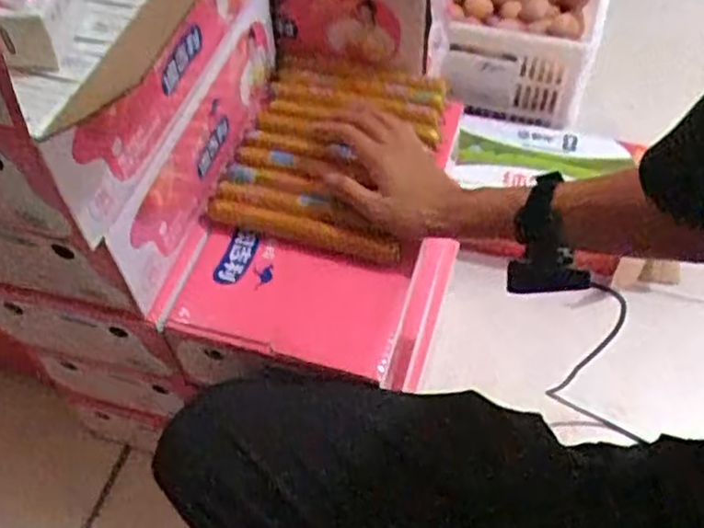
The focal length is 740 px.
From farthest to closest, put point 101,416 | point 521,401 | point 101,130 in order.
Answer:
point 521,401
point 101,416
point 101,130

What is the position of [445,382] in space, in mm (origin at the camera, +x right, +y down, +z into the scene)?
(135, 170, 1060)

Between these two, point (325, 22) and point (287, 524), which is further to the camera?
point (325, 22)

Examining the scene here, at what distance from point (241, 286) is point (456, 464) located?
0.259m

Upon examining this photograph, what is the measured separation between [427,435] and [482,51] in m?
0.701

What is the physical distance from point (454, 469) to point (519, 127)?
689 millimetres

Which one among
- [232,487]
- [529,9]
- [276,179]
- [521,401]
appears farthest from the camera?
[529,9]

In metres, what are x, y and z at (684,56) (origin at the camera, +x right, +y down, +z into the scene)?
(0.604, -0.378, 1.339)

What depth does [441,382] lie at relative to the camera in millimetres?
1049

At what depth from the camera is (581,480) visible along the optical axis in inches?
21.44

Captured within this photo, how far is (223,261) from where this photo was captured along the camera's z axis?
0.698 metres

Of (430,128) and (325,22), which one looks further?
(325,22)

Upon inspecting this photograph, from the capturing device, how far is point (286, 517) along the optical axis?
23.03 inches

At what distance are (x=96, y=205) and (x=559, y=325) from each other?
754 millimetres

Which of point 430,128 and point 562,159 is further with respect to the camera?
point 562,159

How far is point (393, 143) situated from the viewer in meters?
0.729

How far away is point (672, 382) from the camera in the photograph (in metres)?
1.085

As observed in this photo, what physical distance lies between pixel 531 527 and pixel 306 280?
0.941ft

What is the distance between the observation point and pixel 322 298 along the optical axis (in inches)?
27.28

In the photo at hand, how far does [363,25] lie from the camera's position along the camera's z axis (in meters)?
0.877

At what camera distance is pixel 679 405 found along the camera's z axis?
3.557 ft

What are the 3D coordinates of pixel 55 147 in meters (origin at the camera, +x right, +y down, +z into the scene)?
(-0.191, -0.075, 0.473)
